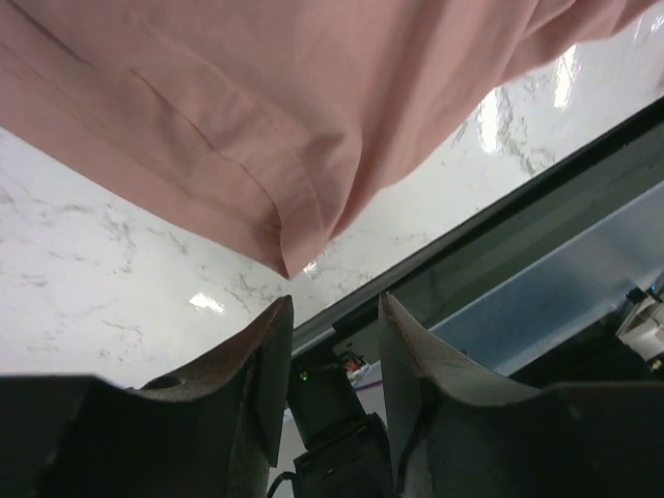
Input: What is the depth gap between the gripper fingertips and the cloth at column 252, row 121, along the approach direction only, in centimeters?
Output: 7.7 centimeters.
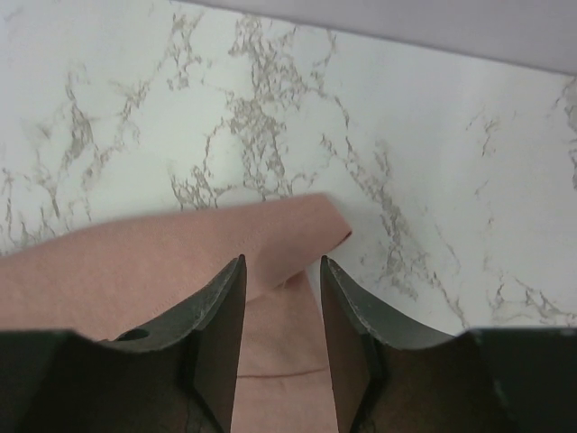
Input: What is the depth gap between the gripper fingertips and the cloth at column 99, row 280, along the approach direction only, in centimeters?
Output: 1.3 centimeters.
